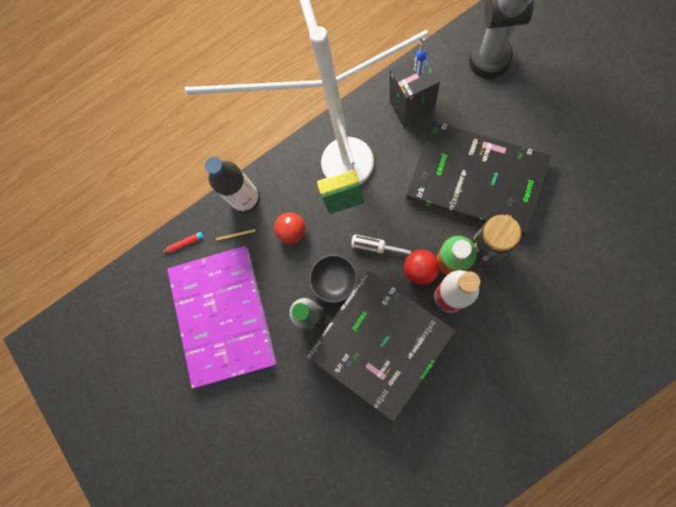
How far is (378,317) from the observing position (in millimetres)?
876

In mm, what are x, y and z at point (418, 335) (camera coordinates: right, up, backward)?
(142, -145, -863)

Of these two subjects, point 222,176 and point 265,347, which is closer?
point 222,176

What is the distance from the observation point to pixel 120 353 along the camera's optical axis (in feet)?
3.246

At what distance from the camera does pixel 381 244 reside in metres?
0.949

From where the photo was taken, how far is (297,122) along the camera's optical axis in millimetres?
1867

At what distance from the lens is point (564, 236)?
37.13 inches

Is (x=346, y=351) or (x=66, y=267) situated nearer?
(x=346, y=351)

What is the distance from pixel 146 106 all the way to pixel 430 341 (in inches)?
63.06

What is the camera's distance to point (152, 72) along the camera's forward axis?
1972mm

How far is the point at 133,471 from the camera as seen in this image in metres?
0.944

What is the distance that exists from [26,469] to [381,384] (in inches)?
61.18

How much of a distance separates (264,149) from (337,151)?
91.6 cm

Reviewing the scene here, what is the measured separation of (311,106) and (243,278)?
1.094 metres

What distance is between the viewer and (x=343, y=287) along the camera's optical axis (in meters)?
0.964

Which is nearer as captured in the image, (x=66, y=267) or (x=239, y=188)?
(x=239, y=188)

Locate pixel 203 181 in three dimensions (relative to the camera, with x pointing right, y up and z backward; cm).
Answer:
(-51.1, 27.4, -186.2)

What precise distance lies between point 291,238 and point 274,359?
237 mm

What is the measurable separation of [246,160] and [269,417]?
1.160 m

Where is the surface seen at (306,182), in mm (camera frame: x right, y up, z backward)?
(-66, 146, -1016)

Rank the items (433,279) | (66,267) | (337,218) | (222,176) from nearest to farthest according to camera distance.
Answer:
(222,176), (433,279), (337,218), (66,267)

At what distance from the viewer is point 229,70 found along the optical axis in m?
1.938

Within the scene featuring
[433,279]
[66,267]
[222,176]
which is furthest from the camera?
[66,267]
